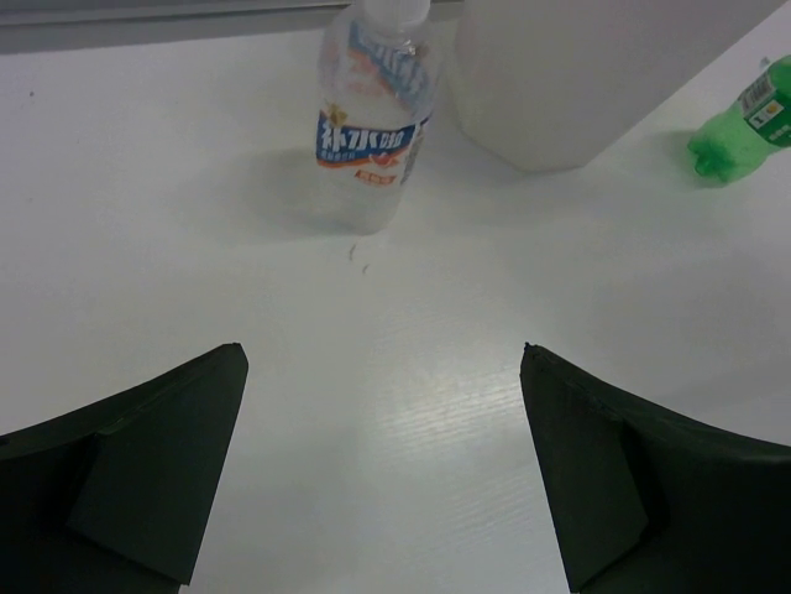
To widen the gripper's gap from the green bottle seen at x=740, y=116, is a move to the left or to the right needed?

left

Looking at the picture, would you say the green bottle seen at x=740, y=116 is left or right of the bin seen at x=581, y=74?

right

